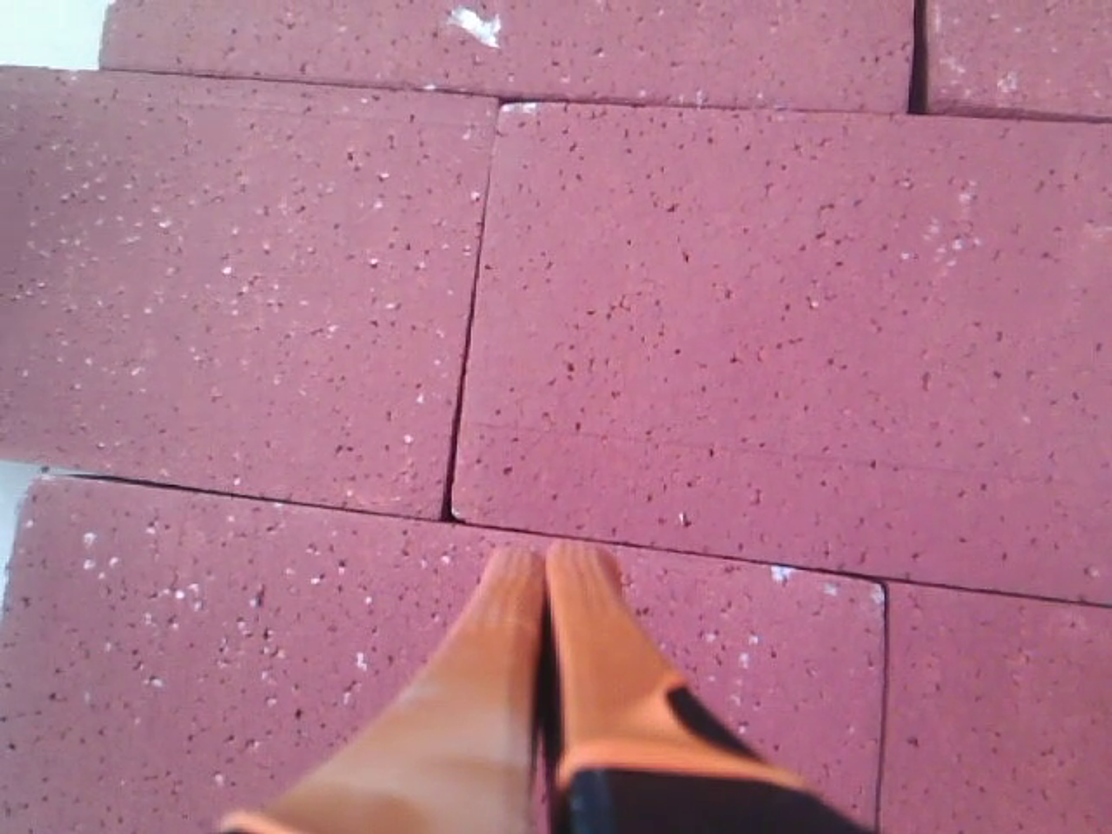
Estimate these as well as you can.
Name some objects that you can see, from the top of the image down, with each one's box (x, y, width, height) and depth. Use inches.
- red brick: [101, 0, 813, 111], 9.0 in
- red brick: [926, 0, 186, 118], 8.7 in
- red brick: [0, 71, 493, 445], 9.7 in
- red brick: [453, 106, 659, 495], 8.6 in
- red brick: [0, 480, 883, 354], 9.2 in
- red brick: [881, 586, 231, 248], 8.0 in

